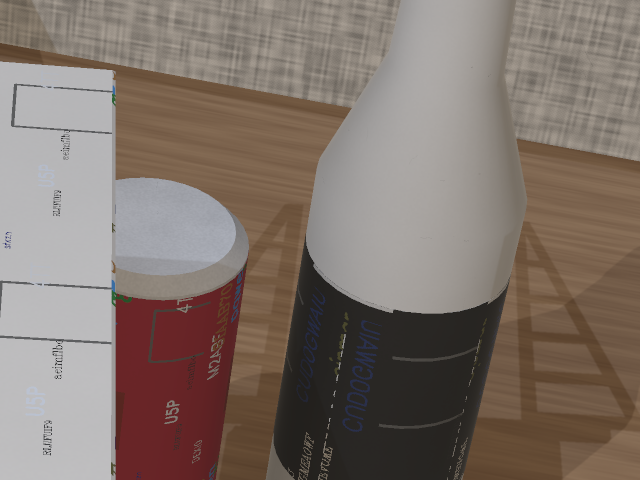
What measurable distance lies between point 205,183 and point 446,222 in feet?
0.89

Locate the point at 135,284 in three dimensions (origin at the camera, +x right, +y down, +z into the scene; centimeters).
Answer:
(-4.8, 1.2, 54.4)

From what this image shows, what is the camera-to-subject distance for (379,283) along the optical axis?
1.889ft

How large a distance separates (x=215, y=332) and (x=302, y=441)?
0.07m

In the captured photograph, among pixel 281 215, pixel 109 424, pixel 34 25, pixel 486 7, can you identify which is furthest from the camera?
pixel 34 25

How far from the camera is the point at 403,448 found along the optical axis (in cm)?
60.8

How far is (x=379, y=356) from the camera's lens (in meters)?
0.59

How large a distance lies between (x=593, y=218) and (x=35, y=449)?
20.13 inches

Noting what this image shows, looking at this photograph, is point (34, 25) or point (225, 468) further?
point (34, 25)

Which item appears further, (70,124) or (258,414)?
(258,414)

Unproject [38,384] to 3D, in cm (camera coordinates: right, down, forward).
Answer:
(-5.0, 2.5, 37.0)

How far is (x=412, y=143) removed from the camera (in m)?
0.56

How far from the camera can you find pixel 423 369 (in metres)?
0.59

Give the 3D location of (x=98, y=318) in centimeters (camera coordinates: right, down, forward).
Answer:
(-4.1, 1.5, 38.8)

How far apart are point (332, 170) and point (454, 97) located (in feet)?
0.14

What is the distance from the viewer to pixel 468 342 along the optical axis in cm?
59.3

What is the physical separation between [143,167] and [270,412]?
15.1cm

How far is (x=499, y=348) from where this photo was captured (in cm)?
76.2

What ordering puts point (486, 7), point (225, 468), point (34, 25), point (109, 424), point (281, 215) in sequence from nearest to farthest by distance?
point (109, 424) < point (486, 7) < point (225, 468) < point (281, 215) < point (34, 25)

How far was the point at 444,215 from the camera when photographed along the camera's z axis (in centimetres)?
56.4

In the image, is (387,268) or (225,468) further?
(225,468)

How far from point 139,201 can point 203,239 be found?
0.02 metres

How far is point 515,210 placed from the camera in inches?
22.79
